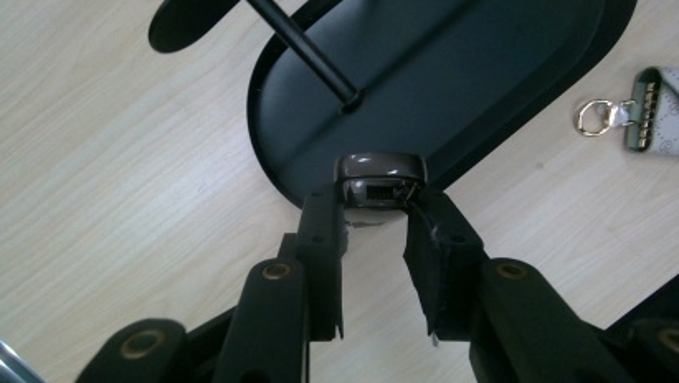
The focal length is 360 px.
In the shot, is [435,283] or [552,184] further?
[552,184]

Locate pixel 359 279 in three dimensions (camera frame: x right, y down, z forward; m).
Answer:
(0.016, 0.070, 0.282)

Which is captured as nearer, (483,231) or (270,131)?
(270,131)

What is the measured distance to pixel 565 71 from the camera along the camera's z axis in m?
0.270

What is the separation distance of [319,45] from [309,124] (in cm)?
5.7

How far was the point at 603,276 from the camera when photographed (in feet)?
0.966

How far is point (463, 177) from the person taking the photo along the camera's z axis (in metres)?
0.277

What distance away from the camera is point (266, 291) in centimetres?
6.5

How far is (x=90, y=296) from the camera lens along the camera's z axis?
26.9 centimetres

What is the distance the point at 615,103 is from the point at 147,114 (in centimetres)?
35.1

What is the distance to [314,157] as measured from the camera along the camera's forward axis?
0.876ft

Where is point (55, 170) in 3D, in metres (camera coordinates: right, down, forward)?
(-0.205, -0.015, 0.257)

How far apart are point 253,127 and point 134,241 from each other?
0.124 meters

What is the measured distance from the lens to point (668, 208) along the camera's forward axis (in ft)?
0.954

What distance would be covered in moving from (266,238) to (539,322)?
23.4 cm

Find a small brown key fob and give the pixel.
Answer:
(382, 179)

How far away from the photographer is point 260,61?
0.781 ft

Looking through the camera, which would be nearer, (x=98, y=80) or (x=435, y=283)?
(x=435, y=283)
